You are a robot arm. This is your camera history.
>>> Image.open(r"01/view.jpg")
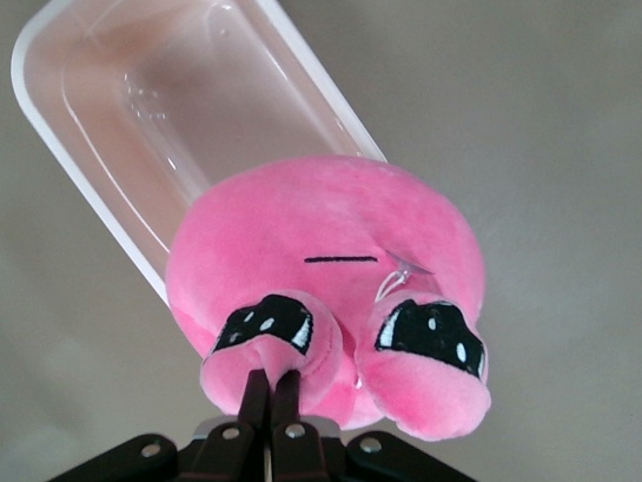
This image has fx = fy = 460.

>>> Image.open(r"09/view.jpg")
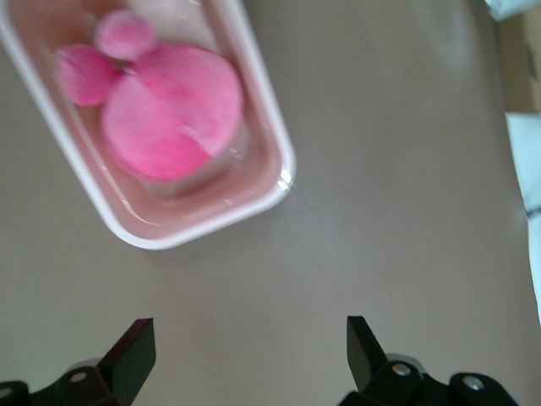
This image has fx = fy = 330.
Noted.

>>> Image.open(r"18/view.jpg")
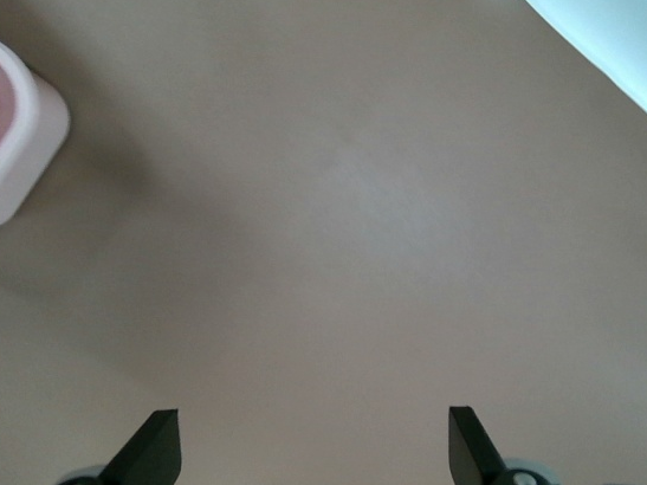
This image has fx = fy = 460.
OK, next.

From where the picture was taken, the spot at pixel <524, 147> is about 606mm away.
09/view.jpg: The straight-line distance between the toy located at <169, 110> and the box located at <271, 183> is 146mm.
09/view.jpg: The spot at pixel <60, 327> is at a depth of 550mm.
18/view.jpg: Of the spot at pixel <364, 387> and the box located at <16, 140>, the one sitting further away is the spot at pixel <364, 387>.
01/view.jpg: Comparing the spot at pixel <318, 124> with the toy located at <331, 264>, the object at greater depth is the spot at pixel <318, 124>.
